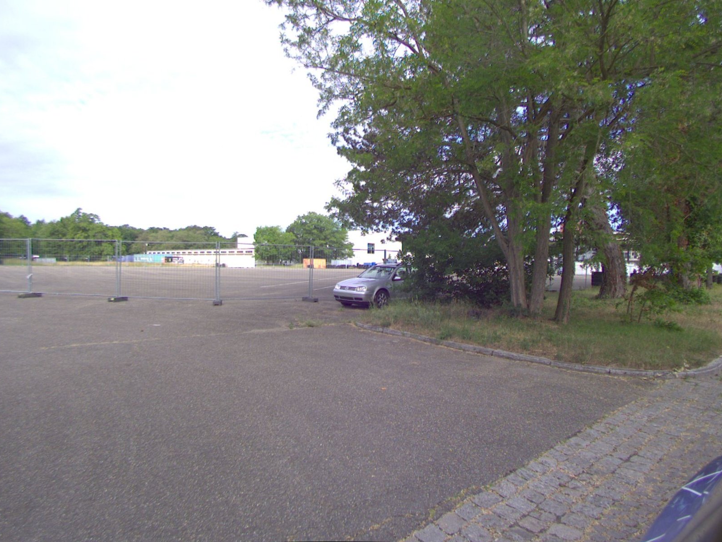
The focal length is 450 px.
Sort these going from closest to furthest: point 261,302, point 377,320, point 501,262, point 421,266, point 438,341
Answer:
point 438,341 < point 377,320 < point 501,262 < point 421,266 < point 261,302

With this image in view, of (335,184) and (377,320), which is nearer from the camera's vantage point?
(377,320)

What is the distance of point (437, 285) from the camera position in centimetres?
1215

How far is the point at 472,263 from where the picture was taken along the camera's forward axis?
1134 centimetres

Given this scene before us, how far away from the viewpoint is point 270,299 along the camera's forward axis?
1643 centimetres

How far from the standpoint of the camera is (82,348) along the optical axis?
7062 millimetres

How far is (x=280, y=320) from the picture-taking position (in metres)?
11.3

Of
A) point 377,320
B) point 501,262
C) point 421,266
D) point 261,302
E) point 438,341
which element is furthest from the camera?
point 261,302

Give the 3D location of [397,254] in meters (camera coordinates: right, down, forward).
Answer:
(0.97, -0.43, 12.10)

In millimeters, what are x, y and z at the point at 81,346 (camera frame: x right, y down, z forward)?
(-4586, 1191, 7133)

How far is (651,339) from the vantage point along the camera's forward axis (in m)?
8.36

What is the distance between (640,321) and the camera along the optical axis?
1093 centimetres

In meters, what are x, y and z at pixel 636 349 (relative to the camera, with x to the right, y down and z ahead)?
(4.51, 1.24, 7.65)

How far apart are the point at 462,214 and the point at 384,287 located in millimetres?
3318

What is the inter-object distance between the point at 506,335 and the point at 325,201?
246 inches

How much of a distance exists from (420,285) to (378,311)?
1.55 m

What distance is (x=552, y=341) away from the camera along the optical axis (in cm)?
817

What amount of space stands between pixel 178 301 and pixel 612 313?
13.5 metres

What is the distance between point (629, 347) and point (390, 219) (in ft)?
39.2

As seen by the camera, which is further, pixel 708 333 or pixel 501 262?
pixel 501 262

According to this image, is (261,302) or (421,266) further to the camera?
(261,302)

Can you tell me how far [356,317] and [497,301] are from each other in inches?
145

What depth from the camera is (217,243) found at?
47.0 feet
